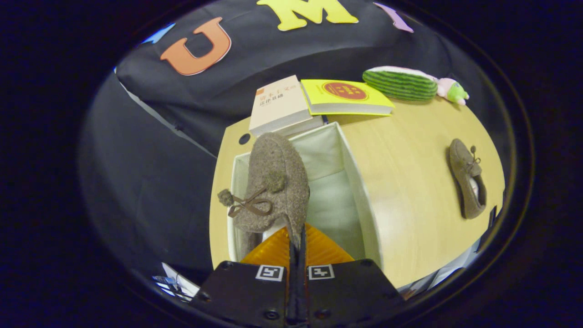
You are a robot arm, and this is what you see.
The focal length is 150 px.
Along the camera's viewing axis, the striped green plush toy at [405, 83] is twelve inches out.
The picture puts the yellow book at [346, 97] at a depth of fourteen inches.
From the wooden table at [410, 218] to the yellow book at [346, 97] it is fifteen inches.
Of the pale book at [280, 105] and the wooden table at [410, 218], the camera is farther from the pale book.
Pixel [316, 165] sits twelve inches from the camera.
